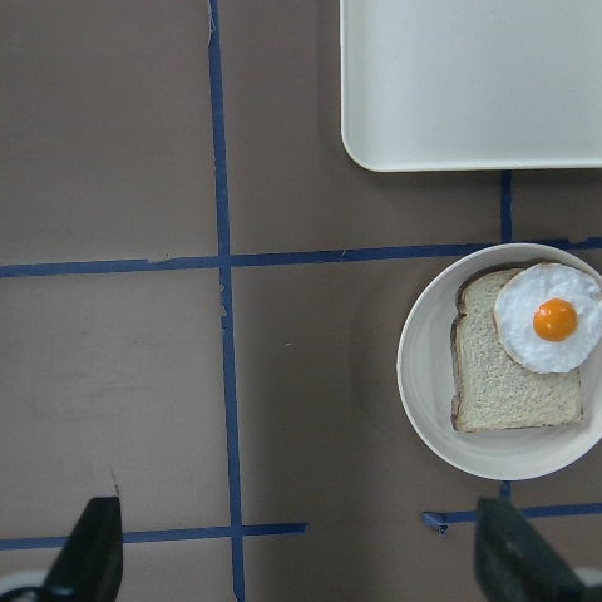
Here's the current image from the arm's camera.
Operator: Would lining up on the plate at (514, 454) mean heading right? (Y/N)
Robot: Y.
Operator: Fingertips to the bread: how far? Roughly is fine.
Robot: 15in.
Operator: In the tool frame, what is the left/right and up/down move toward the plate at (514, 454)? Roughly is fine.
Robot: 8in to the right, then 4in down.
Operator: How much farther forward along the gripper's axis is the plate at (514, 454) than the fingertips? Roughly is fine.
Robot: 13in.
